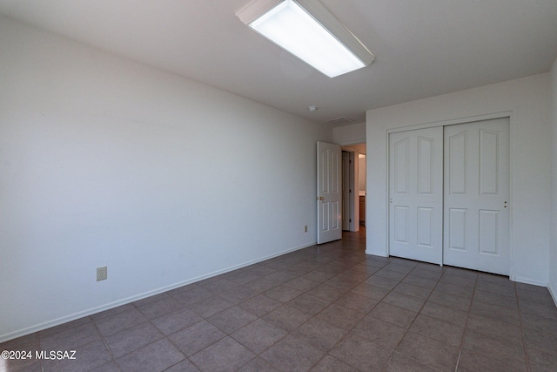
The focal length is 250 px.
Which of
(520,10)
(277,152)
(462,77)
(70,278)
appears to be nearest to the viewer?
(520,10)

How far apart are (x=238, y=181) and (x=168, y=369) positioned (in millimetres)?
2296

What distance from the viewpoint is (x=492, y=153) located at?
10.5 ft

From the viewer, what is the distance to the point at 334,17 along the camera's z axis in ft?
6.14

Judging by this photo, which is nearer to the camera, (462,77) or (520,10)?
(520,10)

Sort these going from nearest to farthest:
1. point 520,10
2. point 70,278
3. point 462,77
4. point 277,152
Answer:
point 520,10, point 70,278, point 462,77, point 277,152

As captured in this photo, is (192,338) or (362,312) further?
(362,312)

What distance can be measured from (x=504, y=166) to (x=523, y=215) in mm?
628

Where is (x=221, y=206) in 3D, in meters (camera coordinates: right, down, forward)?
(-0.76, 0.28, 3.31)

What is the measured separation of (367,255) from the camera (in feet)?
13.6

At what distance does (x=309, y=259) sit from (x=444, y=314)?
1.97 m

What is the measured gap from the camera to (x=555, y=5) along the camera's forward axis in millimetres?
1751

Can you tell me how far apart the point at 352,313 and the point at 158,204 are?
2.27m

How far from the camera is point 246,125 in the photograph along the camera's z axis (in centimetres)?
364

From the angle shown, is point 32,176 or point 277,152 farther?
point 277,152

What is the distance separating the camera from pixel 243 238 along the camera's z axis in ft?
11.7

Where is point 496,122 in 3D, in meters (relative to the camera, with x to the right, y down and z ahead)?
(2.81, -0.82, 3.18)

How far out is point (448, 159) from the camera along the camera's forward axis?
3529mm

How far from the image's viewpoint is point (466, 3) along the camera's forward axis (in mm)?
1741

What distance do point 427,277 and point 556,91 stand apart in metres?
2.39

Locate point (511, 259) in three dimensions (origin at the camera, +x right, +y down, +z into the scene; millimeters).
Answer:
(2847, 894, 3018)

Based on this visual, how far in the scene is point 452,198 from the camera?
11.5ft

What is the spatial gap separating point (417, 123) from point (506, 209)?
5.20ft
